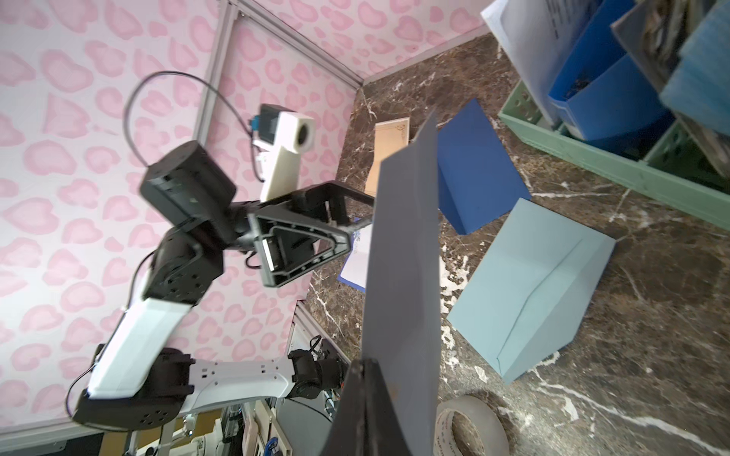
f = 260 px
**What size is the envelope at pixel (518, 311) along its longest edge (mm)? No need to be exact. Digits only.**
220

